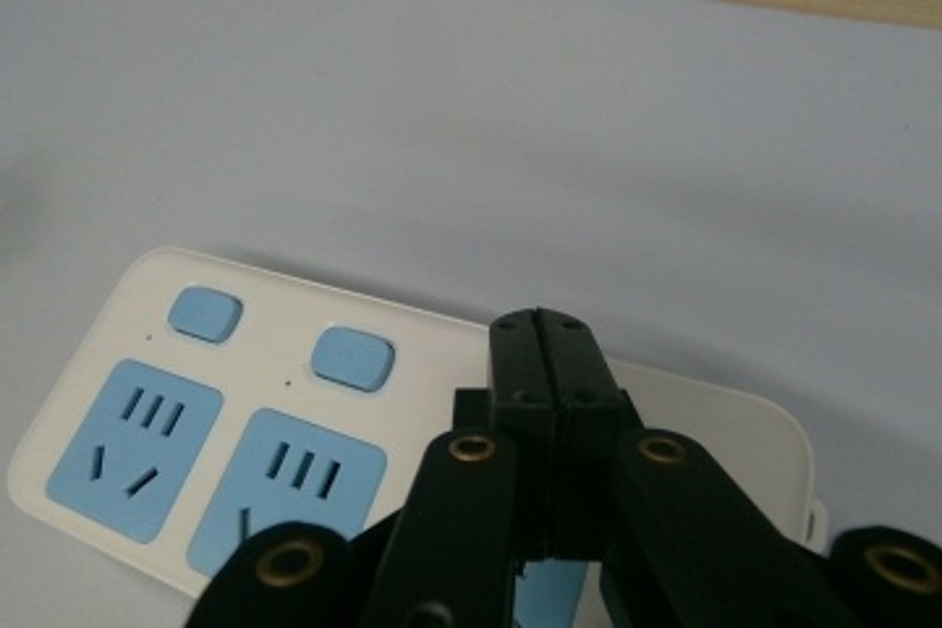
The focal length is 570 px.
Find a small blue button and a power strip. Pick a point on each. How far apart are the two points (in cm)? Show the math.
Small blue button: pixel (205, 315), depth ≈ 13.7 cm
Power strip: pixel (247, 409), depth ≈ 12.5 cm
Offset in the image plane ≈ 2.6 cm
Depth offset = 13.7 − 12.5 = 1.2 cm
Total distance = √(offset in the image plane² + depth offset²) = √(2.6² + 1.2²) = 2.9 cm
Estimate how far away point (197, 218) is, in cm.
19.1
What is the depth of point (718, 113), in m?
0.167
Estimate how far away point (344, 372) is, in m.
0.123
